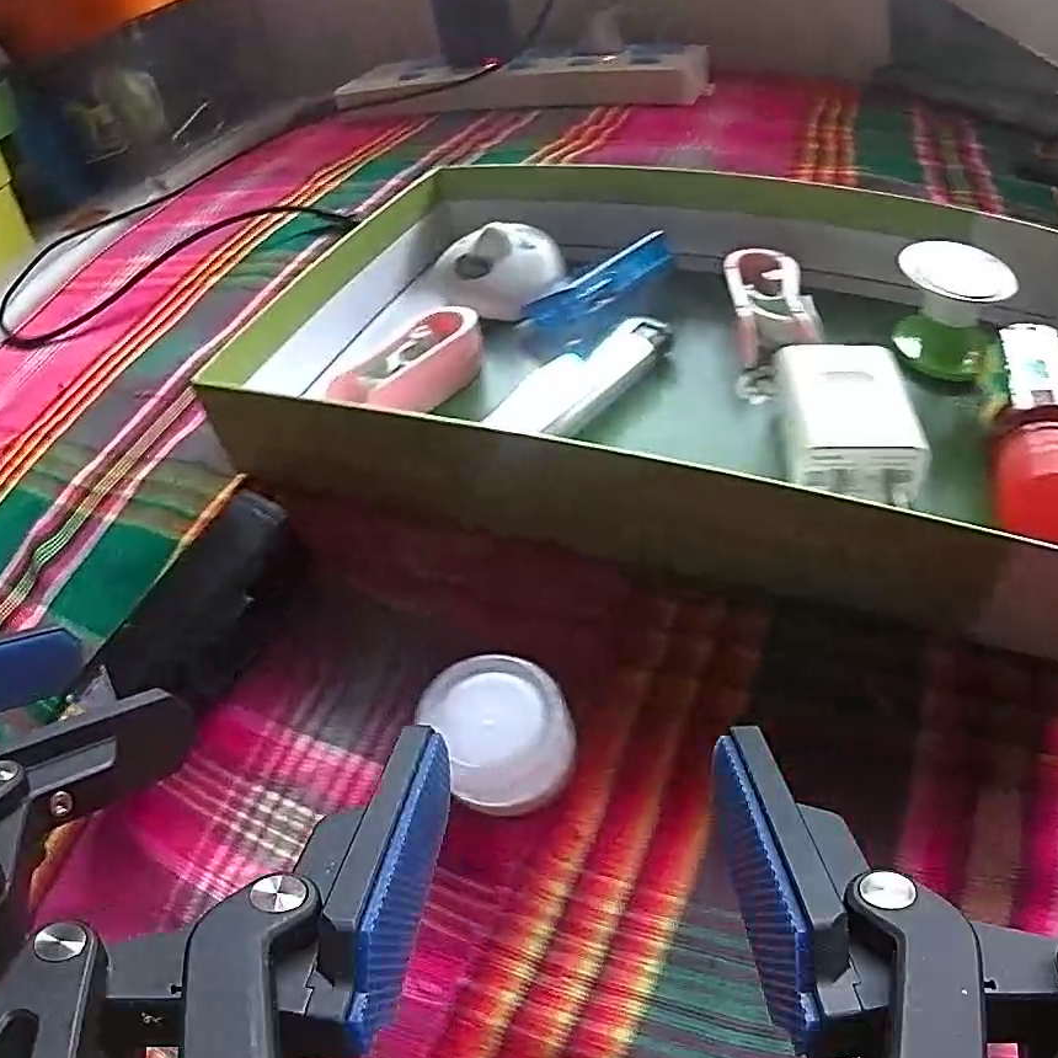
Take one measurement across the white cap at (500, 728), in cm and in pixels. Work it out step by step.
Real size ≈ 3.2 cm
Edge pixels: (465, 659), (541, 807)
Apparent size = √((541 − 465)² + (807 − 659)²) = 166 px
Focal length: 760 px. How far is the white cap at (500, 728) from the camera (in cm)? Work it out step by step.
Distance = focal length × real size ÷ apparent size = 760 × 3.2 ÷ 166 = 14.7 cm
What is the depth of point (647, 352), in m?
0.210
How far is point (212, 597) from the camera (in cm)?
15.9
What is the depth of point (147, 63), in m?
0.432
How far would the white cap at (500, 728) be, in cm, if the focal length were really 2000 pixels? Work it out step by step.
Distance = focal length × real size ÷ apparent size = 2000 × 3.2 ÷ 166 = 38.6 cm
